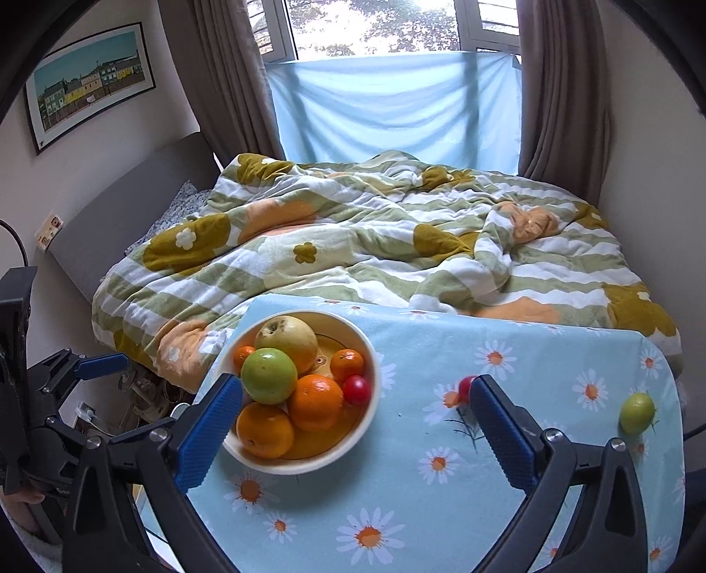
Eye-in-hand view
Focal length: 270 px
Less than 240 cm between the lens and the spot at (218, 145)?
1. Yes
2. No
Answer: 1
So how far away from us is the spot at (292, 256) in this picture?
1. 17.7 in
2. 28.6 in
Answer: 2
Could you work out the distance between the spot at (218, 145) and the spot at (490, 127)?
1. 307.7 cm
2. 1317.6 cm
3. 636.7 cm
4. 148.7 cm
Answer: 4
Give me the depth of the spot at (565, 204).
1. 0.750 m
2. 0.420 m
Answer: 1
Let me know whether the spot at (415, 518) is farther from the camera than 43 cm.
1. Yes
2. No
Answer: 2
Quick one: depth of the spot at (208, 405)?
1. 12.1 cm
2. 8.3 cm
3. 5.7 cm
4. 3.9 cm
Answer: 2
